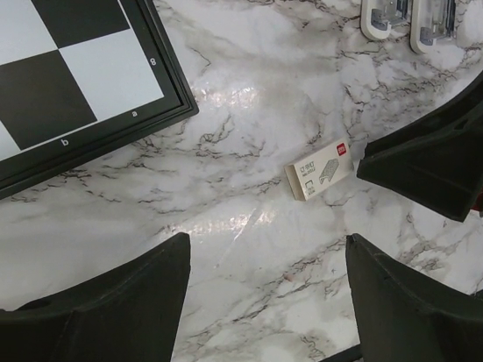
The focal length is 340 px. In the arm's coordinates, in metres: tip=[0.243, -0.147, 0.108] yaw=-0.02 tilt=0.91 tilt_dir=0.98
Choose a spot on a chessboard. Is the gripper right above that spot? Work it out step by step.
Chessboard: pixel (92, 79)
Going straight down, the gripper lands at: (191, 208)
Gap right in the image ≈ -0.055 m
Gap up in the image ≈ 0.073 m
Image right, in the arm's axes = (cos(yaw), sin(yaw)) = (cos(-0.02), sin(-0.02)) = (1.000, -0.020)
Image up, in the arm's axes = (-sin(yaw), cos(yaw)) = (0.020, 1.000)
Move = gap right × image right + gap up × image up = -0.055 × (1.000, -0.020) + 0.073 × (0.020, 1.000) = (-0.054, 0.074) m
New position = tip + move = (0.243, -0.147) + (-0.054, 0.074) = (0.189, -0.073) m
Length of the move = √((-0.054)² + 0.074²) = 0.092 m
Lined up (within 0.02 m)? 0.092 ≥ 0.02, so no
